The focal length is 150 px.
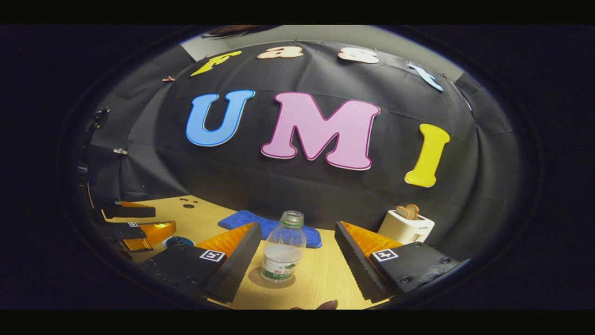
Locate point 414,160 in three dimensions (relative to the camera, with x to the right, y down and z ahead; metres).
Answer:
(0.543, -0.111, 0.524)

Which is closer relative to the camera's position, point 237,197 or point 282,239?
point 282,239

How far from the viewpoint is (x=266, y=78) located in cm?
54.4

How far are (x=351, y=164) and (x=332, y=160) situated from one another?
8.1 centimetres

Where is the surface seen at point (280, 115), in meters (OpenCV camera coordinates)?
(-0.053, -0.303, 0.563)

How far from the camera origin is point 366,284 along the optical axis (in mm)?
63

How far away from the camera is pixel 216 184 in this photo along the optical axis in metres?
0.656

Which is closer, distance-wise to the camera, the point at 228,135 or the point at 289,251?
the point at 289,251

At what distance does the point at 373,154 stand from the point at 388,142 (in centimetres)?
9.6

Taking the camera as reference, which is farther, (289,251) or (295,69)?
(295,69)

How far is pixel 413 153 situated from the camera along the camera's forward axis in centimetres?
51.9

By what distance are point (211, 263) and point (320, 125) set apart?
59.0 cm

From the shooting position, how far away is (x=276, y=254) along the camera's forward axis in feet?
0.802

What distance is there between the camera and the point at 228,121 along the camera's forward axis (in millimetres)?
594

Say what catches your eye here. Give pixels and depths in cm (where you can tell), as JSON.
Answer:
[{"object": "uncapped clear water bottle", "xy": [283, 253]}, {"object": "round brown coaster", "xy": [272, 282], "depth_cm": 27.1}, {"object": "teacup", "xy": [178, 241]}, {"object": "white toaster", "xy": [404, 225], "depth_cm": 44.8}]

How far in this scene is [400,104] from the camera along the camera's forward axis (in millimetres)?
482

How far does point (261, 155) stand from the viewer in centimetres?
61.1

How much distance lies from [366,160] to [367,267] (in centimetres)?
56.4
